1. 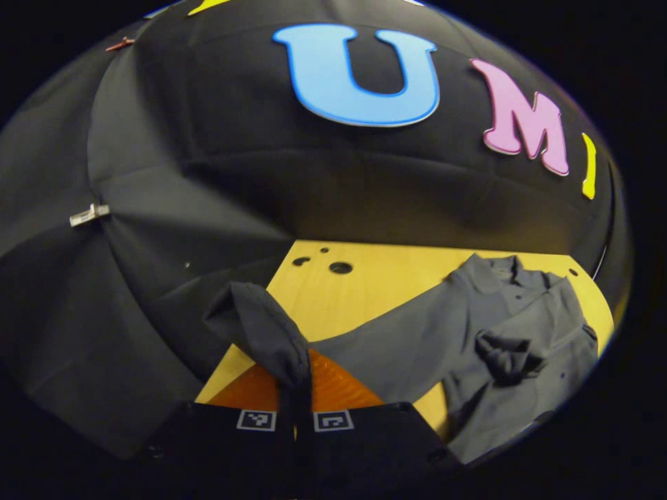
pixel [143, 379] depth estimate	31.4cm
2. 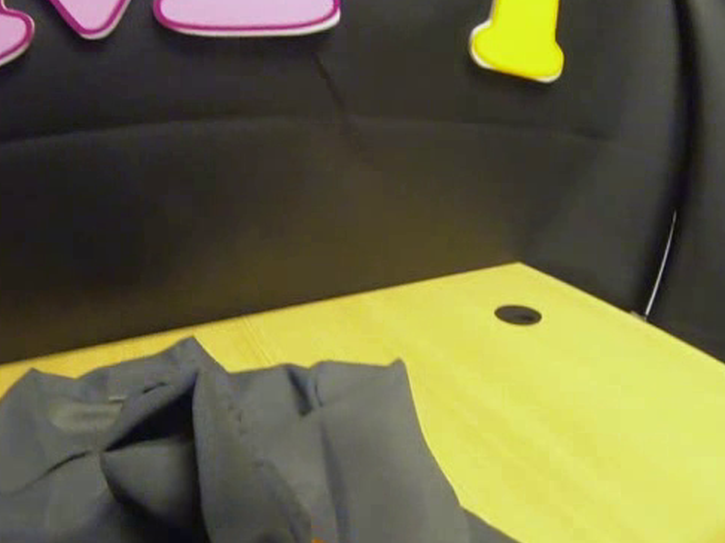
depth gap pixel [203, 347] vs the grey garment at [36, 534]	24.9cm
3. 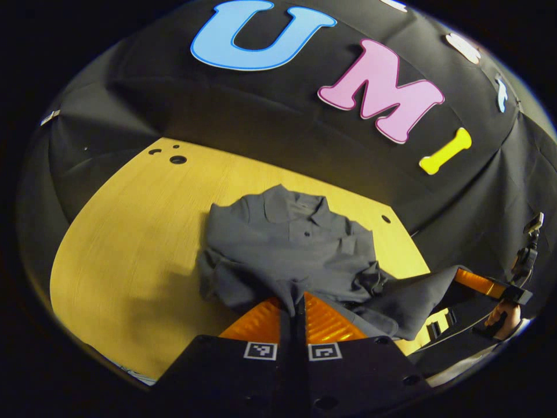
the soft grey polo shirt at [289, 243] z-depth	41.4cm
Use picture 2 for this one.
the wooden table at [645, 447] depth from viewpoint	30.4cm
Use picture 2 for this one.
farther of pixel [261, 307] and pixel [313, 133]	Pixel [261, 307]
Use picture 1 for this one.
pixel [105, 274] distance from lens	28.7cm
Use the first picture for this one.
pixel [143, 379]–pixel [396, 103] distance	92.5cm
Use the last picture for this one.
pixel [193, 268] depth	29.1cm
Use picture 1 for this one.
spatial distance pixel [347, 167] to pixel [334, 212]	13.4cm
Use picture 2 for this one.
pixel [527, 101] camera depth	49.4cm
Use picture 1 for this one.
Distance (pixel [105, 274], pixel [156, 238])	16.4cm
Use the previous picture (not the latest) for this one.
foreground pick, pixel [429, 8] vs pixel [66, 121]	Pixel [66, 121]
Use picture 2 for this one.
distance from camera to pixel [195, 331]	45.6cm
